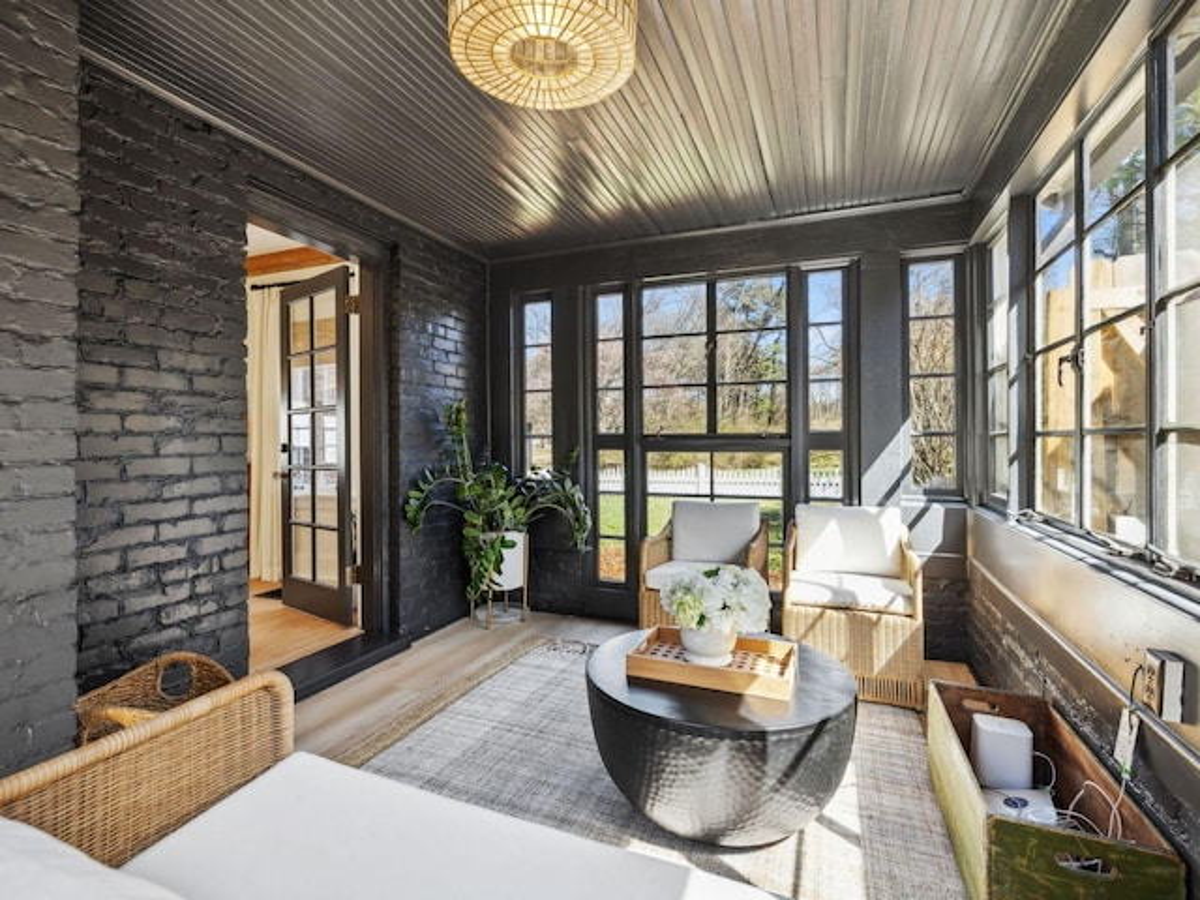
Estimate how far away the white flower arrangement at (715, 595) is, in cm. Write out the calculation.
Edge pixels: (660, 593), (771, 601)
Actual size ≈ 36.4 cm
Apparent size = √((771 − 660)² + (601 − 593)²) = 111 px
Focal length ≈ 610 px
Depth = focal length × actual size / apparent size = 610 × 36.4 / 111 = 200.0 cm
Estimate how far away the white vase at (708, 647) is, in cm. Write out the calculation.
Edge pixels: (679, 637), (737, 639)
Actual size ≈ 19.1 cm
Apparent size = √((737 − 679)² + (639 − 637)²) = 58 px
Depth = focal length × actual size / apparent size = 610 × 19.1 / 58 = 200.9 cm
